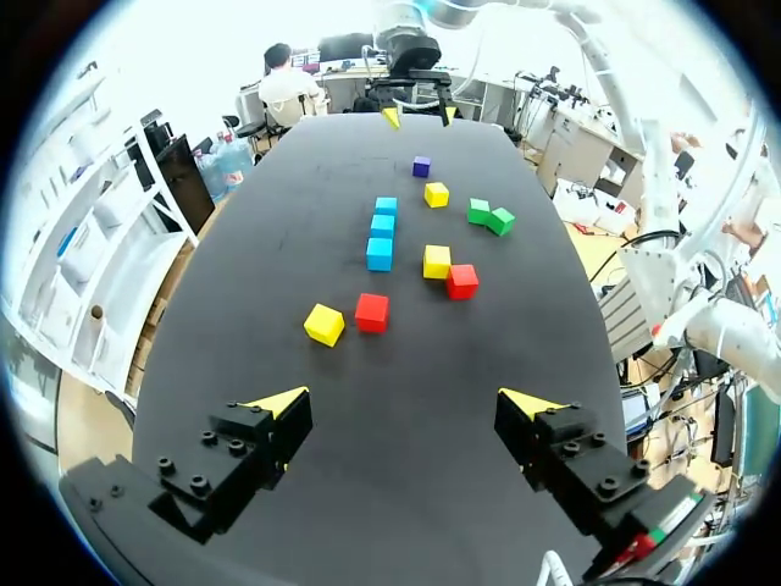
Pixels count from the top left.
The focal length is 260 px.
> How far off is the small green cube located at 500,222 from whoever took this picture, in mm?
366 millimeters
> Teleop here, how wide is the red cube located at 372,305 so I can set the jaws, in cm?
3.3 centimeters
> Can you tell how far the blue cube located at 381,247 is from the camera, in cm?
31.6 centimeters
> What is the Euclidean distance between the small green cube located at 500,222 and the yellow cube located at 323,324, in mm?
295 millimeters
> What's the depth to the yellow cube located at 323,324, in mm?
255 millimeters
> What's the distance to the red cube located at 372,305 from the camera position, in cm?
27.0 centimeters
